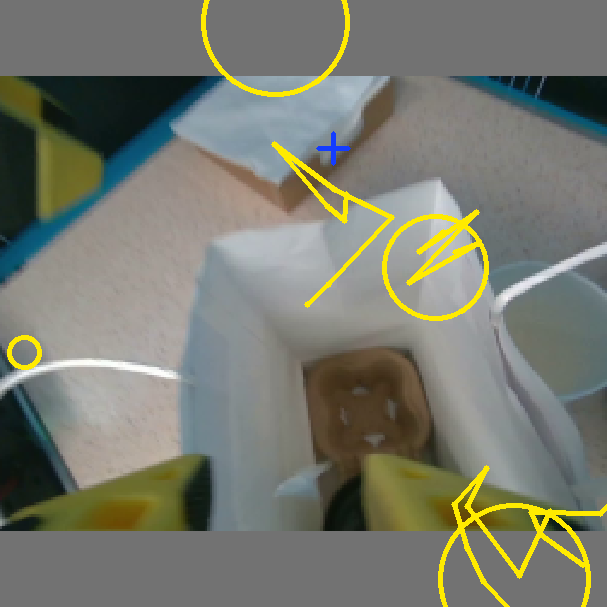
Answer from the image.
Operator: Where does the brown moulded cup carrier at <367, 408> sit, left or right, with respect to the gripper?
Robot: Right.
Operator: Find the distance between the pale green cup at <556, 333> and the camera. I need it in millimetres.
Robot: About 244 mm.
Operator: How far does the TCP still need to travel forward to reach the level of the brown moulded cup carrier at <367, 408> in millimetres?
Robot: About 256 mm.
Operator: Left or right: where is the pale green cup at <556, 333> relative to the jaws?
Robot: Right.
